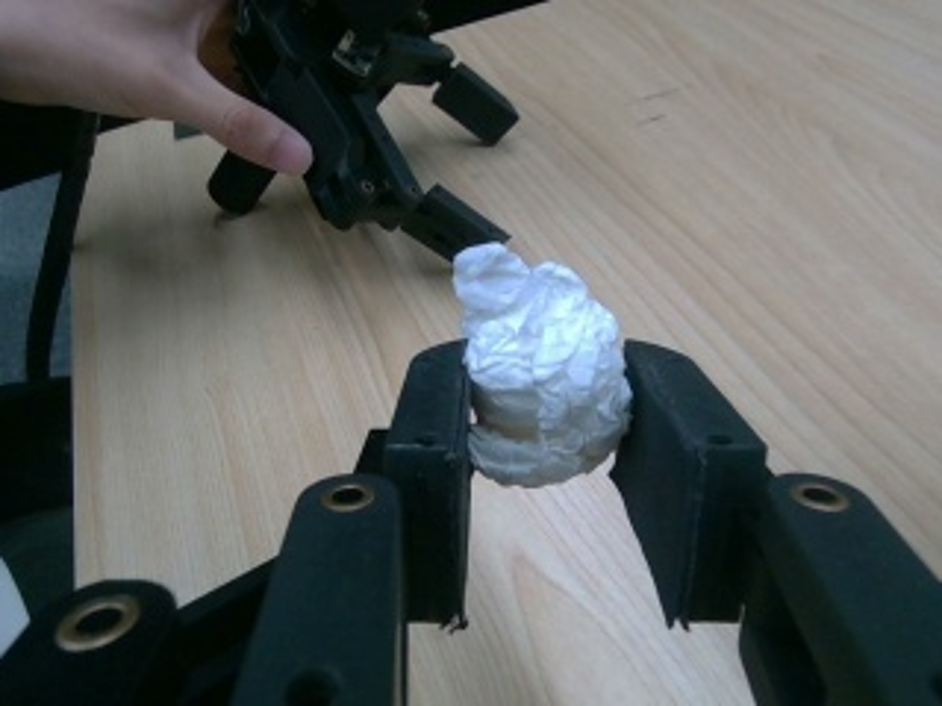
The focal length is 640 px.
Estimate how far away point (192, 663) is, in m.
0.061
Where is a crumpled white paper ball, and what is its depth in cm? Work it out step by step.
Position in the image: (540, 383)
Edges: (467, 369), (623, 354)
Span in the image = √((623 − 467)² + (369 − 354)²) = 157 px
Actual span ≈ 2.2 cm
Distance from the camera = focal length × actual span / span in the image = 640 × 2.2 / 157 = 9.0 cm
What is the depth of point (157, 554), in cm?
20.5
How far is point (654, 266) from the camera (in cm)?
26.7
